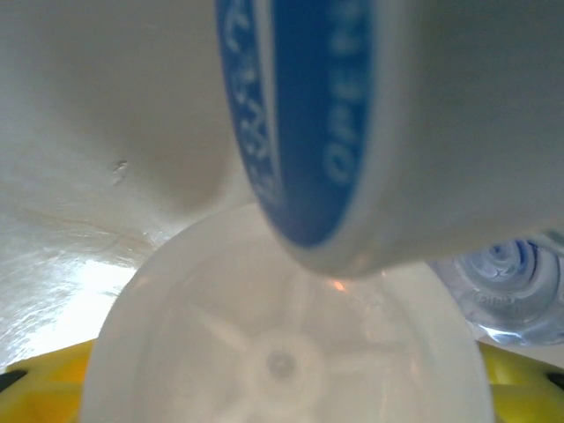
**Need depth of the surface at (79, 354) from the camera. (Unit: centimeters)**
7cm.

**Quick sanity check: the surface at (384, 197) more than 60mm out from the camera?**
Yes.

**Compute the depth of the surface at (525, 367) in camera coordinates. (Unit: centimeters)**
7cm.

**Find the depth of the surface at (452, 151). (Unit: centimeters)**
9cm.

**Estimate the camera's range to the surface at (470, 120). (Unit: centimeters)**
8cm.

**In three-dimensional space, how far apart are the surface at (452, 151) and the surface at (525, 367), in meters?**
0.05m.

